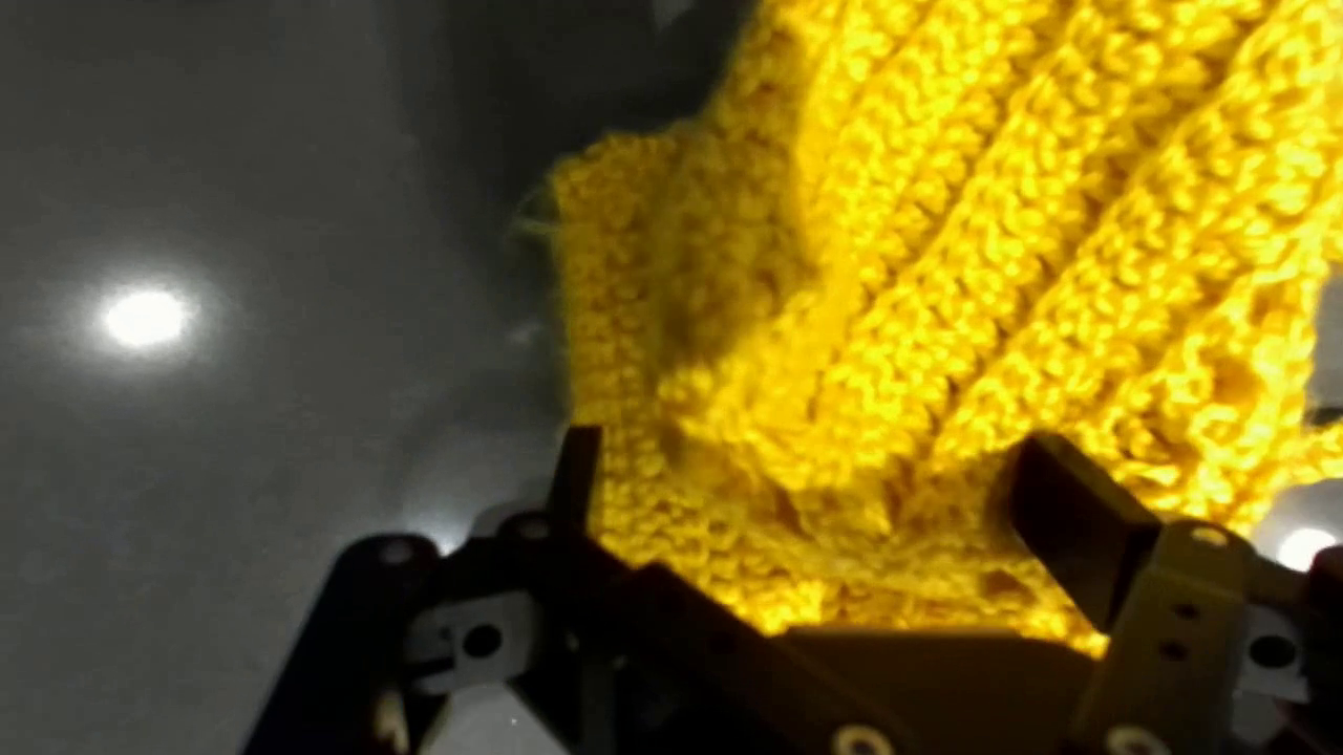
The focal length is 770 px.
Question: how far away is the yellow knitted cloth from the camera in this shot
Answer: 15 centimetres

